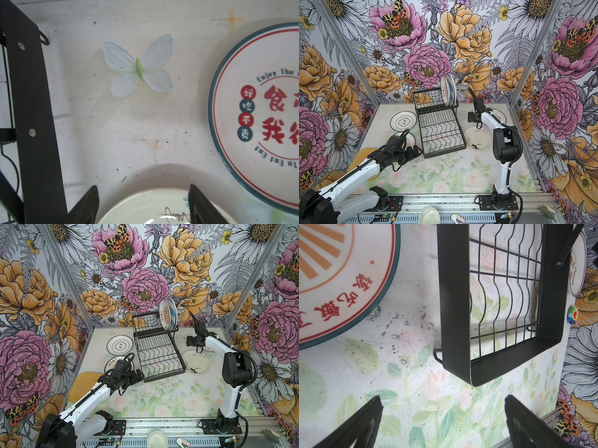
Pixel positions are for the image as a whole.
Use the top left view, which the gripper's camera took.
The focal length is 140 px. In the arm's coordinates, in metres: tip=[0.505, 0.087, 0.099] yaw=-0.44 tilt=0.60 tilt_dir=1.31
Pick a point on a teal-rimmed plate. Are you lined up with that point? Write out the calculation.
Teal-rimmed plate: pixel (280, 117)
Spot straight below the gripper: (149, 165)
Error right in the picture ≈ 0.162 m
Error up in the picture ≈ 0.057 m
Picture right, in the arm's axes = (cos(yaw), sin(yaw)) = (cos(-0.44), sin(-0.44)) = (0.905, -0.426)
Picture up, in the arm's axes = (-sin(yaw), cos(yaw)) = (0.426, 0.905)
Move = error right × picture right + error up × picture up = 0.162 × (0.905, -0.426) + 0.057 × (0.426, 0.905) = (0.171, -0.017) m
Goal = tip + move = (0.505, 0.087) + (0.171, -0.017) = (0.676, 0.070) m
Length of the move = √(0.171² + (-0.017)²) = 0.172 m
Lined up (within 0.02 m)? 0.172 ≥ 0.02, so no
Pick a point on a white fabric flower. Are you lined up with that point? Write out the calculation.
White fabric flower: pixel (137, 67)
Spot straight below the gripper: (149, 165)
Error right in the picture ≈ -0.016 m
Error up in the picture ≈ 0.128 m
Picture right, in the arm's axes = (cos(yaw), sin(yaw)) = (cos(-0.44), sin(-0.44)) = (0.905, -0.426)
Picture up, in the arm's axes = (-sin(yaw), cos(yaw)) = (0.426, 0.905)
Move = error right × picture right + error up × picture up = -0.016 × (0.905, -0.426) + 0.128 × (0.426, 0.905) = (0.040, 0.123) m
Goal = tip + move = (0.505, 0.087) + (0.040, 0.123) = (0.545, 0.210) m
Length of the move = √(0.040² + 0.123²) = 0.129 m
Lined up (within 0.02 m)? 0.129 ≥ 0.02, so no
